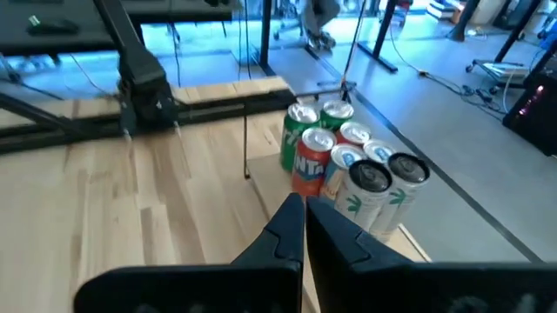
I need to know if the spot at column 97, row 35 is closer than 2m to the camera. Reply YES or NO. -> YES
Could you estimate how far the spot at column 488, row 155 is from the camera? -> Depth: 2.13m.
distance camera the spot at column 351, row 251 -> 0.06m or so.
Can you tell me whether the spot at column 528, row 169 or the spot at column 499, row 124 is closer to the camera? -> the spot at column 528, row 169
